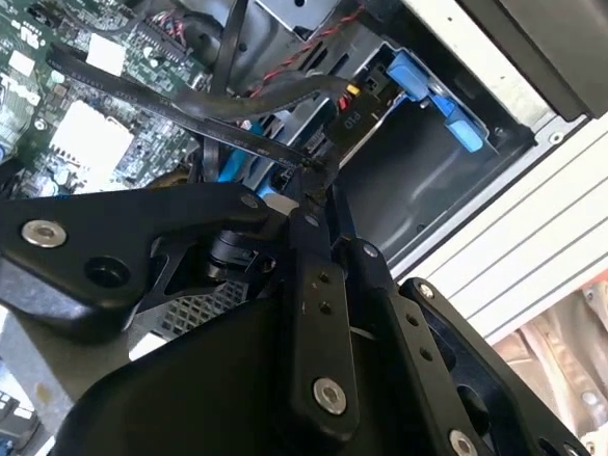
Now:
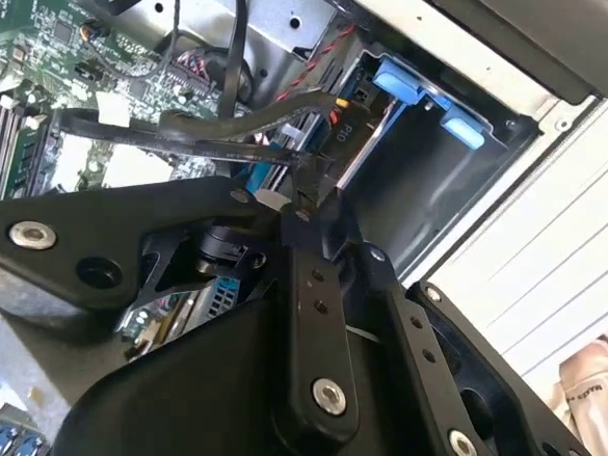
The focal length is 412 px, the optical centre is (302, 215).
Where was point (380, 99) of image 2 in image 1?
[388, 90]
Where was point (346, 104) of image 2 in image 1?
[357, 91]
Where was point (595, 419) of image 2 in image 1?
hidden
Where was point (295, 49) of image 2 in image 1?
[296, 28]
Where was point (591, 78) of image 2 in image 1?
[587, 99]
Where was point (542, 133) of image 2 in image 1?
[536, 144]
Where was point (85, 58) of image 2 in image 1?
[41, 0]
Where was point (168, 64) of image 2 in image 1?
[141, 23]
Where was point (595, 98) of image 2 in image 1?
[586, 117]
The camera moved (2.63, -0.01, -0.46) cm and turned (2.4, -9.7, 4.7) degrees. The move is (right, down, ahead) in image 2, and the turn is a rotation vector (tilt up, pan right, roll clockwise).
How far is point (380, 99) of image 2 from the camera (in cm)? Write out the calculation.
Match in image 1: (388, 90)
Lens distortion: small
With the camera's turn undone = (388, 90) rotated by (-2.4, 9.7, -4.7) degrees = (452, 93)
Parallax in x = 452 - 380 = 72 px
Pixels from centre = 452 - 302 = 150 px
Depth = (focal length × move right - pixels from centre × move ahead) / parallax = (412 × 2.63 - 150 × (-0.46)) / 72 = (1083.56 - (-69)) / 72 = 1152.56 / 72 = 16.0 cm
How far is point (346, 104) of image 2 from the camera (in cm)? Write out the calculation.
Match in image 1: (357, 91)
Lens distortion: small
With the camera's turn undone = (357, 91) rotated by (-2.4, 9.7, -4.7) degrees = (419, 98)
Parallax in x = 419 - 346 = 73 px
Pixels from centre = 419 - 302 = 117 px
Depth = (focal length × move right - pixels from centre × move ahead) / parallax = (412 × 2.63 - 117 × (-0.46)) / 73 = (1083.56 - (-53.82)) / 73 = 1137.38 / 73 = 15.6 cm
